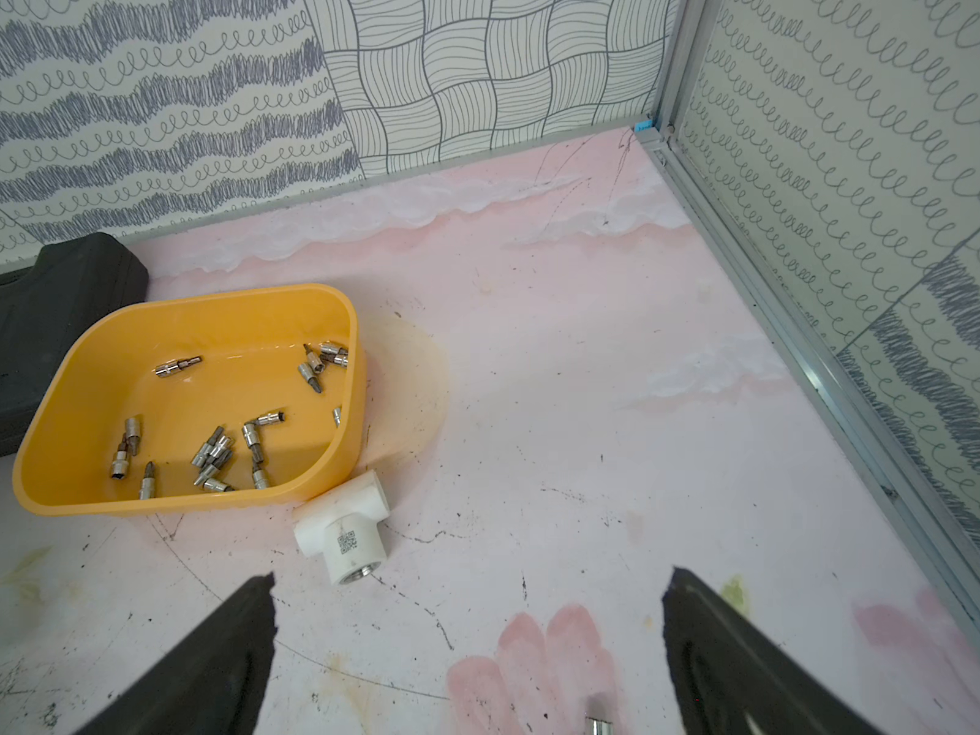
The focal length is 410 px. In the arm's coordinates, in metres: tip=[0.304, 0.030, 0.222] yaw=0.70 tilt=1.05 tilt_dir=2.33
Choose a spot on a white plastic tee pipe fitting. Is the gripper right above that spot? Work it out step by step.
White plastic tee pipe fitting: at (337, 522)
Spot straight below the gripper: (499, 632)
Error right in the image ~ -0.104 m
Error up in the image ~ 0.056 m
Image right, in the arm's axes = (cos(yaw), sin(yaw)) = (cos(0.70), sin(0.70)) = (0.765, 0.644)
Image up, in the arm's axes = (-sin(yaw), cos(yaw)) = (-0.644, 0.765)
Move = error right * image right + error up * image up = -0.104 * (0.765, 0.644) + 0.056 * (-0.644, 0.765) = (-0.116, -0.024) m
New position = tip + move = (0.304, 0.030) + (-0.116, -0.024) = (0.188, 0.006) m
Distance to move = sqrt((-0.116)**2 + (-0.024)**2) = 0.118 m
Lined up (within 0.02 m)? 0.118 >= 0.02, so no
